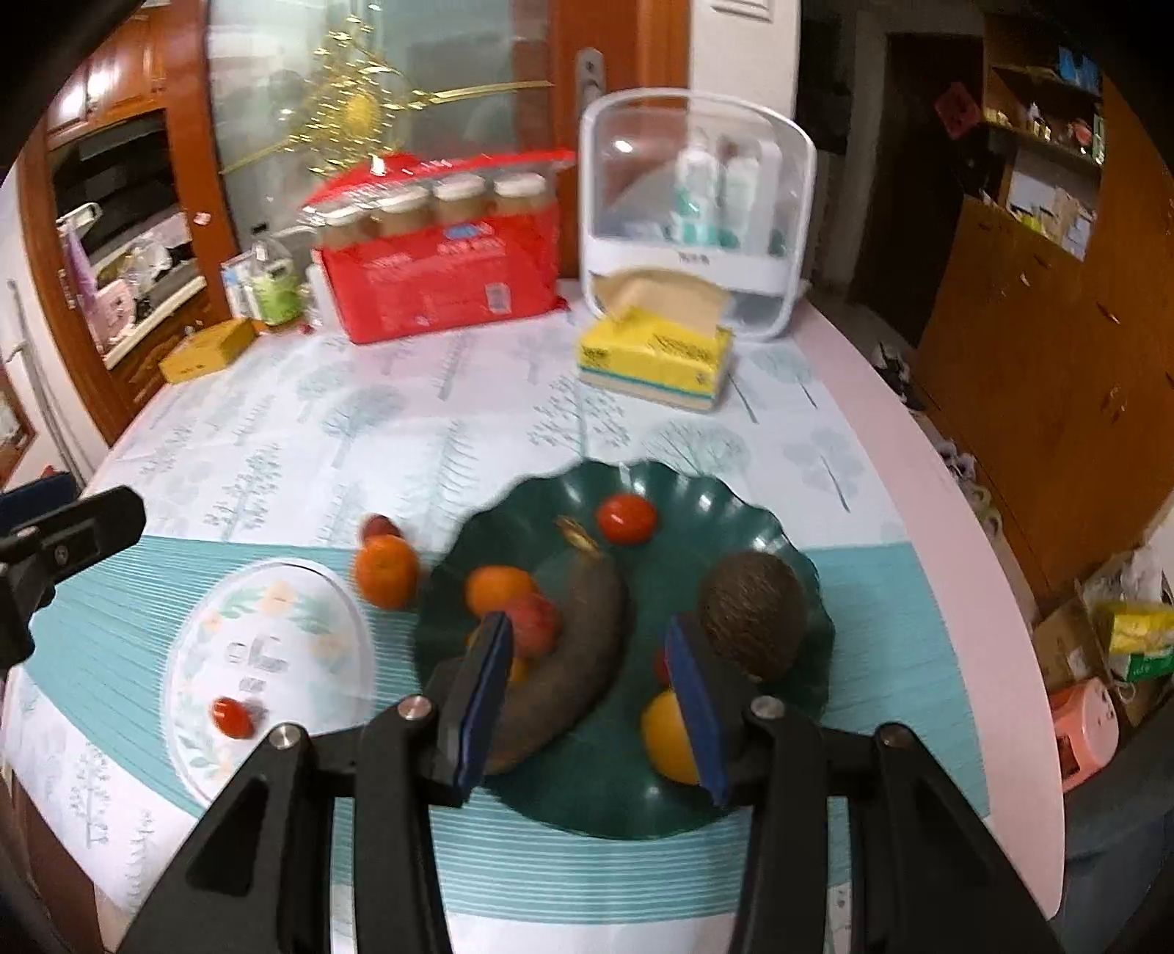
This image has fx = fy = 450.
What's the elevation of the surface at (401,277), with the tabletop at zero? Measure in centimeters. Its height is 8.8 cm.
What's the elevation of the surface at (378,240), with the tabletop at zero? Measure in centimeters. It's 14.2 cm up.
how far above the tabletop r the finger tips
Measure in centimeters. The tips are 12.4 cm up.
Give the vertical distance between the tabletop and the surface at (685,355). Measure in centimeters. Its height is 5.1 cm.
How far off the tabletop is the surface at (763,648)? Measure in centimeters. It's 4.7 cm up.
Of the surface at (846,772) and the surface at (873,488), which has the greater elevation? It's the surface at (846,772).
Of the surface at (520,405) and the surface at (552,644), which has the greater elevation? The surface at (552,644) is higher.
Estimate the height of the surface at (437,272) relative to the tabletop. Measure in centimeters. It's 8.5 cm up.
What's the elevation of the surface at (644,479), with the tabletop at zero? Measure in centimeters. It's 2.2 cm up.
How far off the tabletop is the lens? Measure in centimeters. It's 24.5 cm up.
